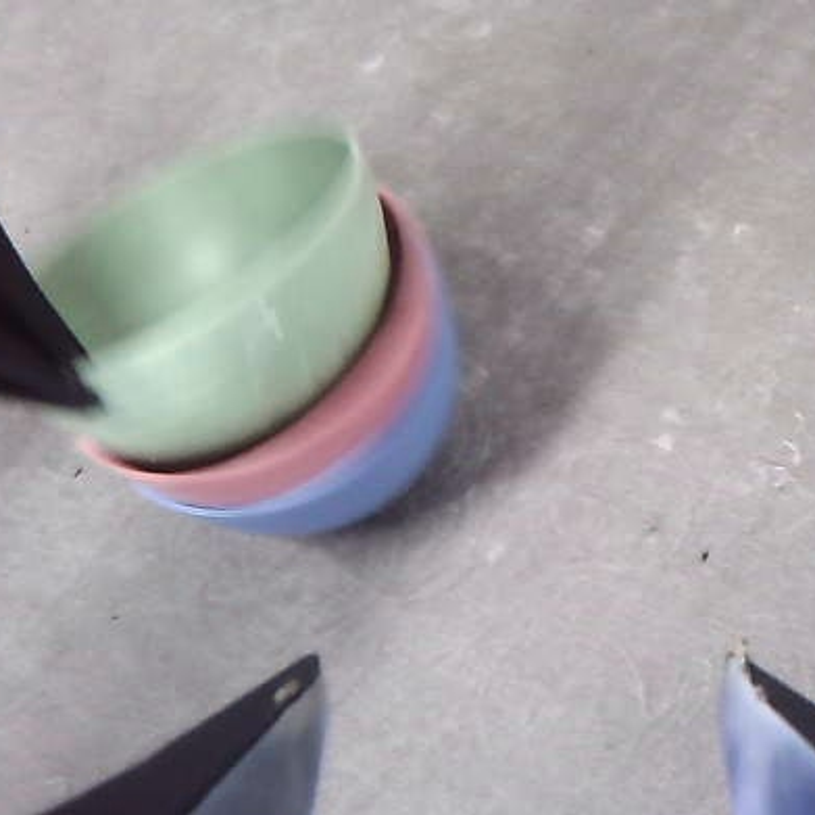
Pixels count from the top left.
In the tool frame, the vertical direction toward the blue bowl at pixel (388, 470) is down.
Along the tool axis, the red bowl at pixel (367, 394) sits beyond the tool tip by 170 mm.
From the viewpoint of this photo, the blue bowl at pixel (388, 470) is 321 mm away.
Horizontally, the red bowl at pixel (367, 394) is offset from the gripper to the left.
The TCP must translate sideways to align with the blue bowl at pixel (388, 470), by 46 mm left.
